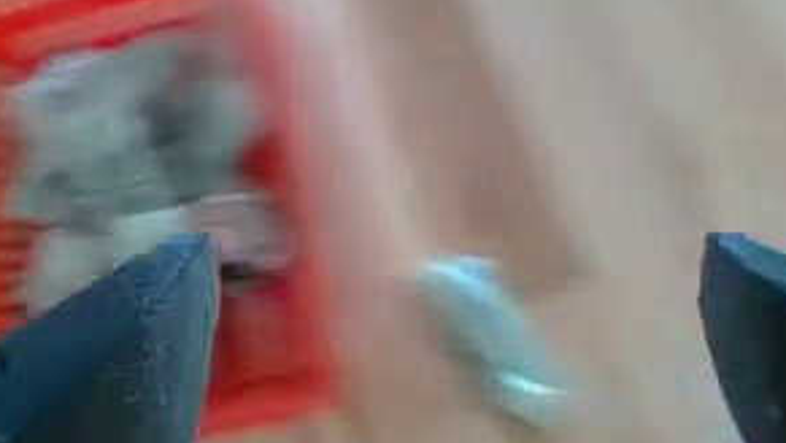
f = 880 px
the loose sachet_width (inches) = 0.9
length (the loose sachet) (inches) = 2.2
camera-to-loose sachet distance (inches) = 10.2
